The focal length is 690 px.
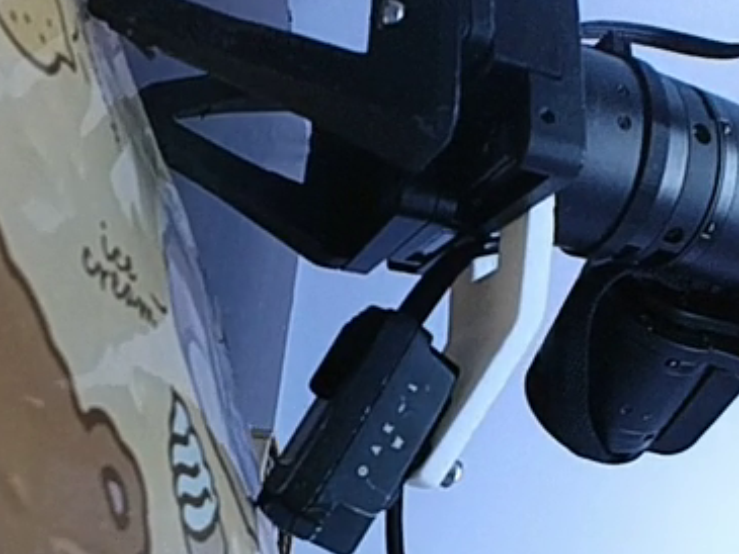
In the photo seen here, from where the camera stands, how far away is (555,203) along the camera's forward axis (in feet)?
0.543

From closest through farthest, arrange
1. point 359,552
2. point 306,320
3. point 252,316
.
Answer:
1. point 252,316
2. point 359,552
3. point 306,320

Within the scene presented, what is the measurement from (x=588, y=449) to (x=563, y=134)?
14.1 cm

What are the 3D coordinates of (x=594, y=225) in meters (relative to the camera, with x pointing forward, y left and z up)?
(0.171, -0.058, 0.014)

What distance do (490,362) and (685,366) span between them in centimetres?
9.6

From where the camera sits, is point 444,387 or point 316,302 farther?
point 316,302

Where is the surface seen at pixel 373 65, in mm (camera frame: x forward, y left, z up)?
(125, -1, 40)

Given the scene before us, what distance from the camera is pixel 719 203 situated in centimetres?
16.7

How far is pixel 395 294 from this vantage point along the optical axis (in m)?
0.769

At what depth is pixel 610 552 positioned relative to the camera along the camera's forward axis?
0.669 m

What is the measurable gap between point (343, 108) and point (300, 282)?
0.649m

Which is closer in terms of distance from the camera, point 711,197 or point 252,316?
point 711,197

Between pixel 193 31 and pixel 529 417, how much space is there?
0.658 m

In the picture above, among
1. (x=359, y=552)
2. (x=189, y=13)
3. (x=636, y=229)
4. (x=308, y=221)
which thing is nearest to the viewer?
(x=189, y=13)

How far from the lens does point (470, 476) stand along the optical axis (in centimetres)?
69.6

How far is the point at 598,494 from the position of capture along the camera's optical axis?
2.271 feet

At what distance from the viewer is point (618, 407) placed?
220mm

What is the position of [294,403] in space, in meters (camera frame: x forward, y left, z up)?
(0.720, 0.079, -0.135)

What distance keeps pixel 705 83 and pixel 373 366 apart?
0.651m

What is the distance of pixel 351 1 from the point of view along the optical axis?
1.862 ft

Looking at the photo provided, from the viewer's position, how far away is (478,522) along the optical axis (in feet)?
2.223

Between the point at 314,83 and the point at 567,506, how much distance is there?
66.5 centimetres

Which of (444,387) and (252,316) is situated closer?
(444,387)
